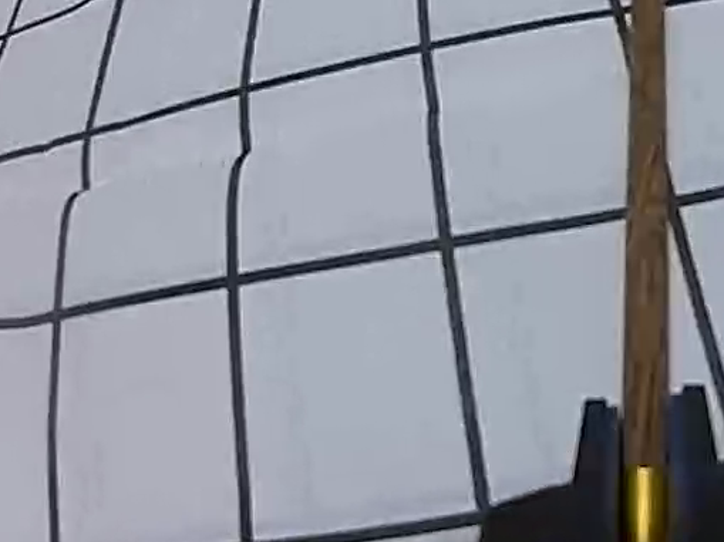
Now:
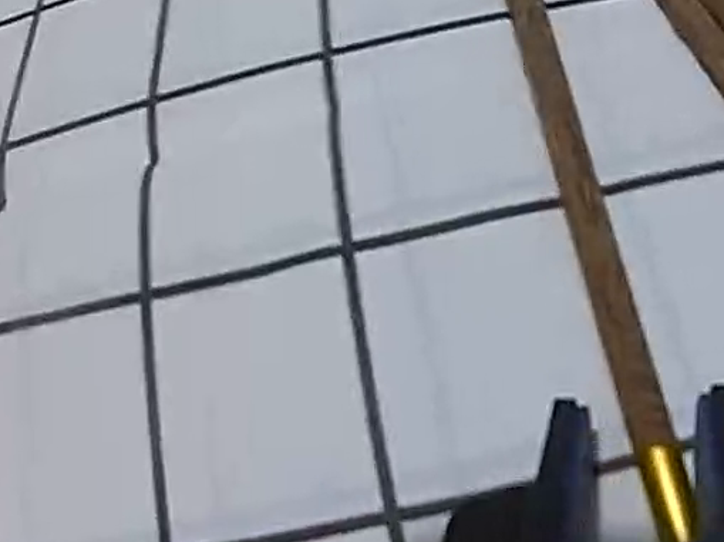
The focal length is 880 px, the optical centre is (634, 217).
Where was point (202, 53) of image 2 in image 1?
[475, 3]
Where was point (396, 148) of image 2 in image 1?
[709, 105]
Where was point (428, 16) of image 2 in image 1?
out of view
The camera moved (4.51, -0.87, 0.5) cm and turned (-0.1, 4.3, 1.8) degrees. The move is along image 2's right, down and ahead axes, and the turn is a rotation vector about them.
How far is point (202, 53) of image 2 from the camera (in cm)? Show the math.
Match in image 1: (475, 3)
Lens distortion: too large to triangulate
Estimated depth ≈ 17.2 cm
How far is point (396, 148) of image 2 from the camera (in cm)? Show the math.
Match in image 1: (709, 105)
Lens distortion: small
Without the rotation = (709, 105) rotated by (0.1, -4.3, -1.8) degrees = (639, 103)
Disparity in x = 639 − 396 = 243 px
Pixels from centre = 639 − 634 = 5 px
Depth = (focal length × move right − pixels from centre × move ahead) ÷ disparity = (880 × 4.51 − 5 × 0.5) ÷ 243 = (3968.8 − 2.5) ÷ 243 = 3966.3 ÷ 243 = 16.3 cm
